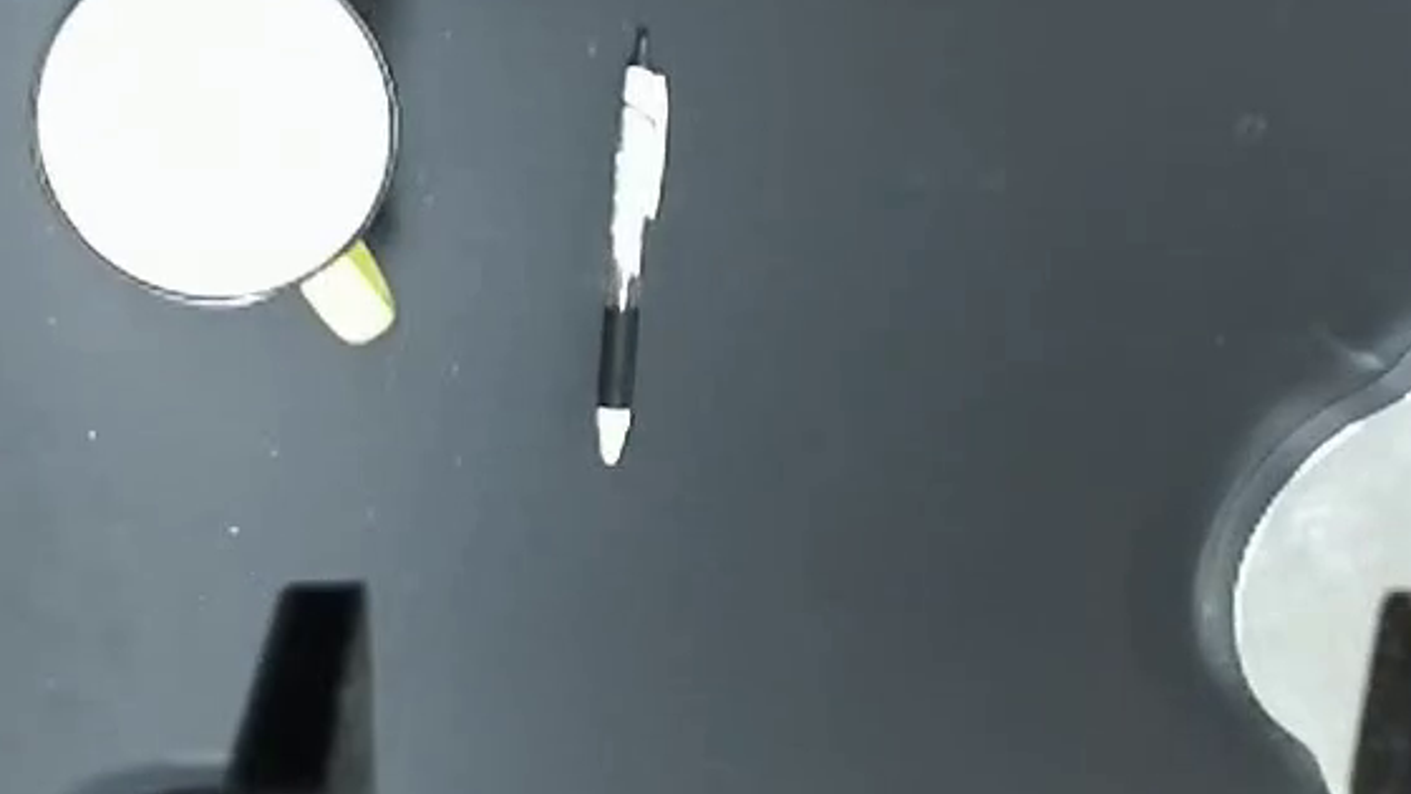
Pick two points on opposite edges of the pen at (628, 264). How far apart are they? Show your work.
Actual size ≈ 13.4 cm
Endpoints: (608, 465), (650, 61)
Apparent size = √((650 − 608)² + (465 − 61)²) = 406 px
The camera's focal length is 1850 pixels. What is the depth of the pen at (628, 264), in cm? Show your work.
Depth = focal length × actual size / apparent size = 1850 × 13.4 / 406 = 61.1 cm
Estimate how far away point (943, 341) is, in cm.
62.5
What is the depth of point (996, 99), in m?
0.599
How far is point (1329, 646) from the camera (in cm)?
66.3
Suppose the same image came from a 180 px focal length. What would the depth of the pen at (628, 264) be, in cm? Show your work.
Depth = focal length × actual size / apparent size = 180 × 13.4 / 406 = 5.9 cm
